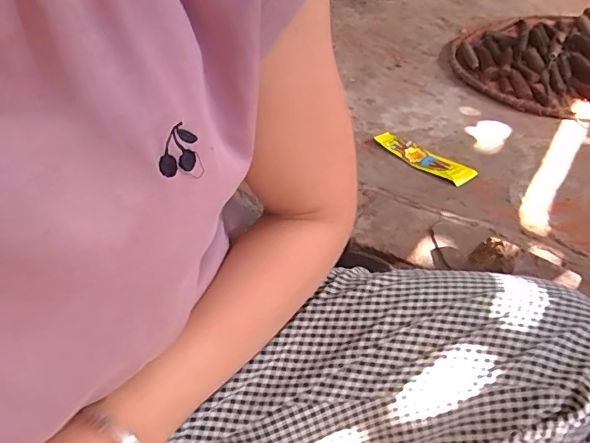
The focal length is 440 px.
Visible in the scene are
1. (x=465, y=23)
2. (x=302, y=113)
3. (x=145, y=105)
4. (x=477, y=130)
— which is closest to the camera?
(x=145, y=105)

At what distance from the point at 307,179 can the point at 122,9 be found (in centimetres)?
15.6

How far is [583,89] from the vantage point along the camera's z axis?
2.865 ft

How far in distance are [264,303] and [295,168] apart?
9.9 centimetres

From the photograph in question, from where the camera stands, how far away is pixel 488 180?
72.7 centimetres

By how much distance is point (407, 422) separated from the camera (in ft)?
1.18

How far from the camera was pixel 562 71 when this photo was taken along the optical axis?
93.4 cm

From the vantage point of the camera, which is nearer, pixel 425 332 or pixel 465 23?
pixel 425 332

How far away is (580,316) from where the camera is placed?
0.38 meters

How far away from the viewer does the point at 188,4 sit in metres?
0.17

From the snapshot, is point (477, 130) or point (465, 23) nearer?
point (477, 130)

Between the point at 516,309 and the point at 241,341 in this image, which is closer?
the point at 241,341

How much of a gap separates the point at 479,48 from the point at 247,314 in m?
1.01

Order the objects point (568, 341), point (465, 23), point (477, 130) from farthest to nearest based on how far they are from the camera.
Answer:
1. point (465, 23)
2. point (477, 130)
3. point (568, 341)

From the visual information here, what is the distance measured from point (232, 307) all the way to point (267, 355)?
0.285 feet

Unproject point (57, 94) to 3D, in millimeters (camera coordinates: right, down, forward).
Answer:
(-84, -45, 155)

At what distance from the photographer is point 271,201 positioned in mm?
306

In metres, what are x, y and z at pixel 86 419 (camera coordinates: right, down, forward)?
(-0.124, 0.117, 0.259)

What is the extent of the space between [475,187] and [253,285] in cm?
52.9

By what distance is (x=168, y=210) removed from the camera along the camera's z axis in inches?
7.05

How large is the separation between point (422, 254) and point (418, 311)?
8.20 inches

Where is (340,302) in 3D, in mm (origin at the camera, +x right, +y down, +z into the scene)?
(41, 73, 393)

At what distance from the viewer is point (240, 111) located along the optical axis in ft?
0.69
